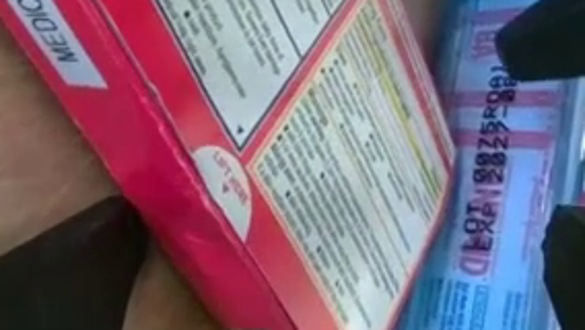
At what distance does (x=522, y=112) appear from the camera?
0.17m

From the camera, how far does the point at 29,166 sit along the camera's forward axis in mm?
99

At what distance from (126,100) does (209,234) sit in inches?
1.00

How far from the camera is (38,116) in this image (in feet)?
0.33

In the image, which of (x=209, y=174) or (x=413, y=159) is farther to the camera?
(x=413, y=159)

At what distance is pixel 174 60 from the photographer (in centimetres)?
9.0

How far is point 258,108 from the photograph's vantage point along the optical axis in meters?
0.10

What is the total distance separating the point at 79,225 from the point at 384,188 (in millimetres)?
63

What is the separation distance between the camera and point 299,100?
11.2cm

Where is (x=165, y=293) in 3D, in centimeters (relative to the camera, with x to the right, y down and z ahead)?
(-2.3, 2.3, 12.0)

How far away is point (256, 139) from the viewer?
104mm

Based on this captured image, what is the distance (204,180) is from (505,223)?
0.09m

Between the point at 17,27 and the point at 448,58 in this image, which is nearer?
the point at 17,27

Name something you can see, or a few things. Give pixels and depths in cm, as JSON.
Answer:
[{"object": "packet", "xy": [213, 44], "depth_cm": 9.6}]

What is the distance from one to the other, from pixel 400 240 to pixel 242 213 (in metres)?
0.05

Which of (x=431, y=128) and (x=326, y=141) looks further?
(x=431, y=128)

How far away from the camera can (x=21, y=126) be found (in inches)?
3.83

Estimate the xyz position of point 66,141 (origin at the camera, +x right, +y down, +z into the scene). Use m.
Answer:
(-0.035, -0.004, 0.103)
